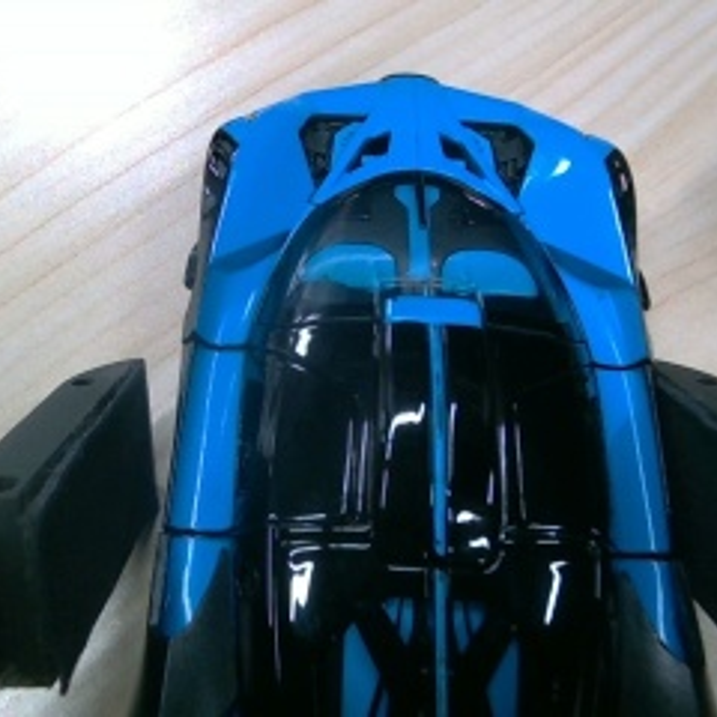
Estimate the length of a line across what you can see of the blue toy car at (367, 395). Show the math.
Real span ≈ 5.7 cm
Endpoints: (181, 397), (650, 393)
Span in the image = √((650 - 181)² + (397 - 393)²) = 469 px
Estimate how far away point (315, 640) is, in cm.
6.6
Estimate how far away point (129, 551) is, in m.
0.083
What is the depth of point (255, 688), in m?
0.065
